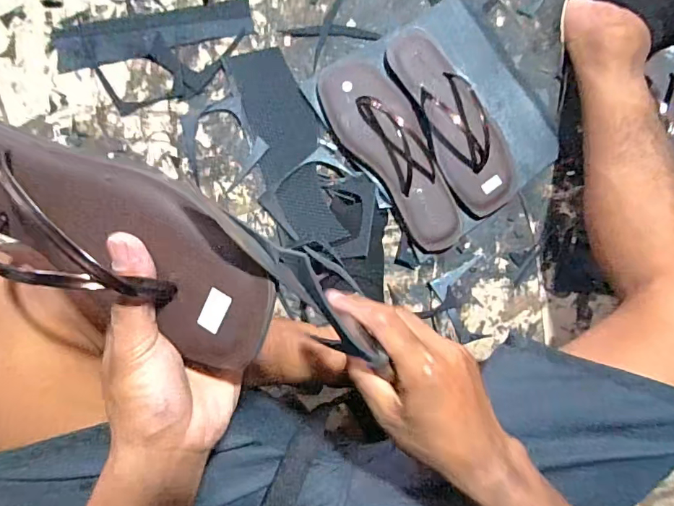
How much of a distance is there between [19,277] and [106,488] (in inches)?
4.94

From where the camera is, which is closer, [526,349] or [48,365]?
[48,365]

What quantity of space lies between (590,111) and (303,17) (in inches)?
14.70

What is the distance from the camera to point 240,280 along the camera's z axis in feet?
0.81

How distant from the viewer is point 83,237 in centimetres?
26.2

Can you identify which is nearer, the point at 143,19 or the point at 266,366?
the point at 266,366

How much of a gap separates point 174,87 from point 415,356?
495 millimetres

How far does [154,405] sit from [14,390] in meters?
0.12

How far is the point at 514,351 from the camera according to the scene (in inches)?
17.34

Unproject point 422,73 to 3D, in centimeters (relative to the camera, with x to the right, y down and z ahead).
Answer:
(10.5, -22.2, 57.4)

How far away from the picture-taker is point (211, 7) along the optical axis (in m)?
0.61

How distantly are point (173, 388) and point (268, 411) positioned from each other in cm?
21.7

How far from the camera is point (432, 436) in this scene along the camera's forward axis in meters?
0.30

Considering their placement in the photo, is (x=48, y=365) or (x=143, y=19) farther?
(x=143, y=19)

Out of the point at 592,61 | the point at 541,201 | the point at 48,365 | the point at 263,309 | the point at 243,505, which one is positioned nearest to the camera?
the point at 263,309

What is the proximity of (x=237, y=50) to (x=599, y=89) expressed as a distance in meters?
0.44

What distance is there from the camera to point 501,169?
575 mm

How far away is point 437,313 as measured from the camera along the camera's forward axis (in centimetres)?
58.4

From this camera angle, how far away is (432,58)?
578mm

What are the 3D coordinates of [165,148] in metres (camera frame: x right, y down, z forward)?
(-0.224, -0.136, 0.604)

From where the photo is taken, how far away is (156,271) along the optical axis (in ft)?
0.82

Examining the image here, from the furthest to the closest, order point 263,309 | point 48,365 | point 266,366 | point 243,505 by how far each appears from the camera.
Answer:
point 266,366 → point 243,505 → point 48,365 → point 263,309

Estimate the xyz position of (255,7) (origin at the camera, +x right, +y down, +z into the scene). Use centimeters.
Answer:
(-10.8, -32.3, 61.1)
